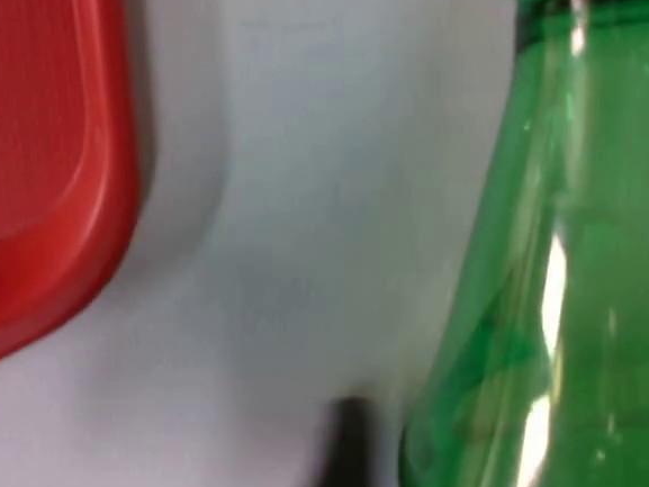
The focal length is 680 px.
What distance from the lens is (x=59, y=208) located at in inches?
4.18

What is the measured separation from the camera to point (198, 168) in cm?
11.3

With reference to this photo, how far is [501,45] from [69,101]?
6.8cm

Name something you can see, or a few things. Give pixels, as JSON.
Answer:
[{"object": "bottle", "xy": [551, 264]}]

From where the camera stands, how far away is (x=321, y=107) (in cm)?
11.1

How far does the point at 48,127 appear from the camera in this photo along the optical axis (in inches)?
4.22

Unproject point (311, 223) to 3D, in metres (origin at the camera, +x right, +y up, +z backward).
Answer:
(-0.002, 0.003, -0.114)

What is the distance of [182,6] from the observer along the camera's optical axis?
0.357 feet

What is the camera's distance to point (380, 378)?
11.8 centimetres

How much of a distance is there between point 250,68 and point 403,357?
0.178 ft

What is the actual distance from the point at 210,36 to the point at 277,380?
0.058m

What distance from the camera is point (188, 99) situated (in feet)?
0.364

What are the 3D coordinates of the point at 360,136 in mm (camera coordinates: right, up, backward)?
(6, 17, -112)

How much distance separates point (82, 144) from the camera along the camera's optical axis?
105 millimetres
